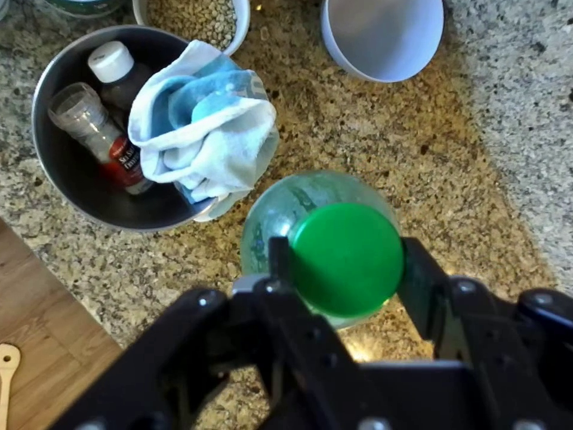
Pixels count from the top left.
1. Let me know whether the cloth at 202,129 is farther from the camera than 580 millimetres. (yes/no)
No
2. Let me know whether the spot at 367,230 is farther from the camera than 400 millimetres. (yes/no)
No
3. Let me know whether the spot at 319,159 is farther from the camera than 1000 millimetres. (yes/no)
No
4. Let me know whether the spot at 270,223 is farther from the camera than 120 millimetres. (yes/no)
Yes
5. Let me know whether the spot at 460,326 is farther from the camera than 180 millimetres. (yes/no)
No
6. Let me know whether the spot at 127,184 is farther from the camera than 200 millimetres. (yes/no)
Yes
